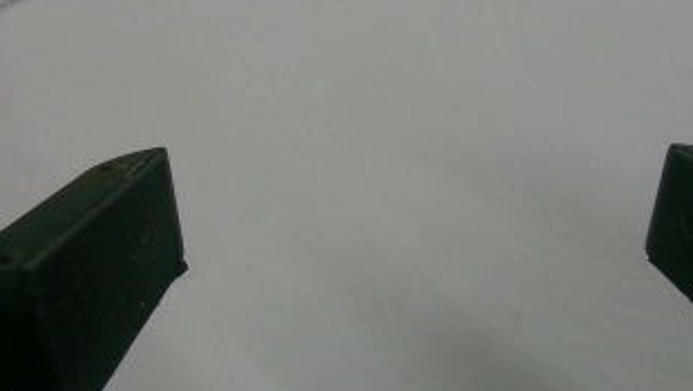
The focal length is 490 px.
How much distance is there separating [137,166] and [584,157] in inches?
6.32

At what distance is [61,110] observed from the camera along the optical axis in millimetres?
239

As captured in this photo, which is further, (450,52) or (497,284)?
(450,52)

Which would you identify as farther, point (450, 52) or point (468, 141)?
point (450, 52)

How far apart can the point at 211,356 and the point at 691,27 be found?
0.252m

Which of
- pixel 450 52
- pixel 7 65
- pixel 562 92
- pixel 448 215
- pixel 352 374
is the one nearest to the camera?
pixel 352 374

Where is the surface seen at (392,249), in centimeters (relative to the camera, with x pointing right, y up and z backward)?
(1.6, -1.9, -16.9)

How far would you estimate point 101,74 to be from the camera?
0.253m

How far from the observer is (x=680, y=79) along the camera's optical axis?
198mm

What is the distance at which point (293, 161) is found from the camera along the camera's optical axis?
19.8 cm

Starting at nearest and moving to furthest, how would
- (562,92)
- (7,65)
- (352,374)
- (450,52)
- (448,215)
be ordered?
(352,374) < (448,215) < (562,92) < (450,52) < (7,65)

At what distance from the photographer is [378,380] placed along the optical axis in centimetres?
14.5

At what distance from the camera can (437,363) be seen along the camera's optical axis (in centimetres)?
14.5

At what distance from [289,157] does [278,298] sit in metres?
0.061

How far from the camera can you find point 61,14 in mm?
298

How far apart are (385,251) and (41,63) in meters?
0.221

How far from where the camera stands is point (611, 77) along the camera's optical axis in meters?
0.205

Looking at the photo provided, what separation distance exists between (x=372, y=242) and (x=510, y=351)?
5.7 cm

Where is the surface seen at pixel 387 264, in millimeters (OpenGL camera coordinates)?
(14, -24, -166)

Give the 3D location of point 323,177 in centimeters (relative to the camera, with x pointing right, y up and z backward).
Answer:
(-0.9, 0.7, -19.1)

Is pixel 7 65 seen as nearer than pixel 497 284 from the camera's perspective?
No

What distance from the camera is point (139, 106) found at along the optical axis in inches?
9.15

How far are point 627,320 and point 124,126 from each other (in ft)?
0.706
